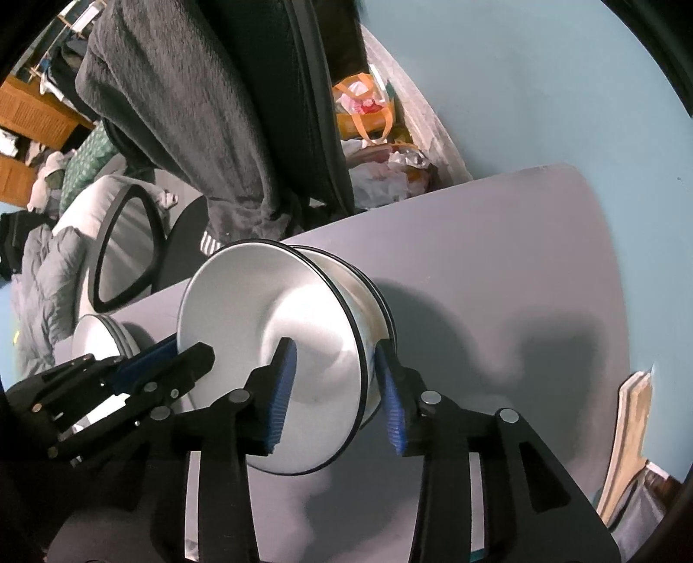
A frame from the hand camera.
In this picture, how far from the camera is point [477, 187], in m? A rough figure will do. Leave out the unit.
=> 0.20
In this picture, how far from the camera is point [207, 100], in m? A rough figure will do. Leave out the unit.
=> 0.22
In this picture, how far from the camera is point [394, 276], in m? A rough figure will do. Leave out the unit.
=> 0.21
